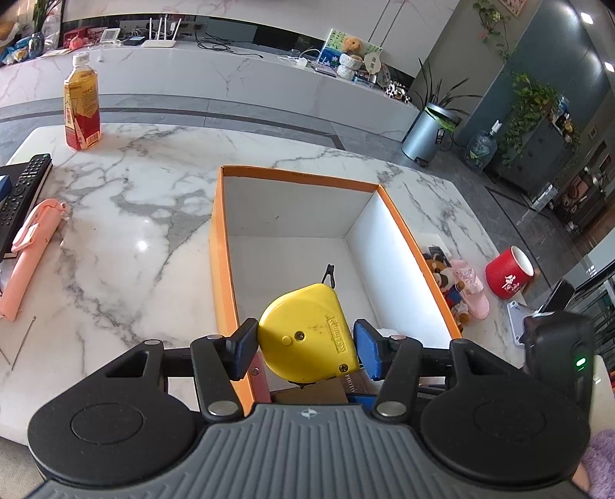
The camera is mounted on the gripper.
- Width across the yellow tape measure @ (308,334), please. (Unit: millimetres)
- 44 millimetres
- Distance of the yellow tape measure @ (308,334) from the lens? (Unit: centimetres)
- 13.3 centimetres
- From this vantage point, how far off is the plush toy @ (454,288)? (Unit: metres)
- 0.406 metres
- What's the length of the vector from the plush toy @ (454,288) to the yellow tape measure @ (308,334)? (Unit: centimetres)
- 35.6 centimetres
